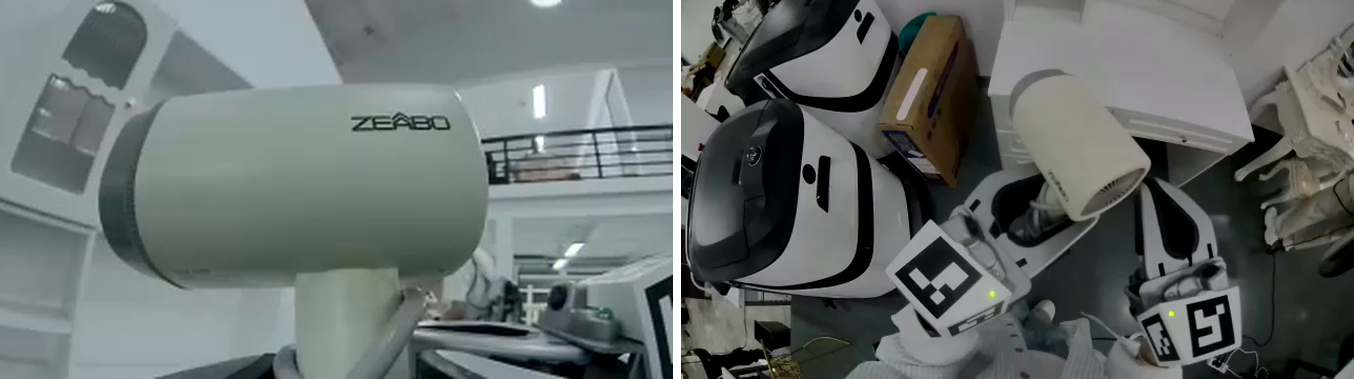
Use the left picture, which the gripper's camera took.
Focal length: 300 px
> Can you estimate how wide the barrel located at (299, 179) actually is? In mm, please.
About 55 millimetres
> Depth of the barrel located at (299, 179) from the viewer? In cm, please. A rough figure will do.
About 8 centimetres
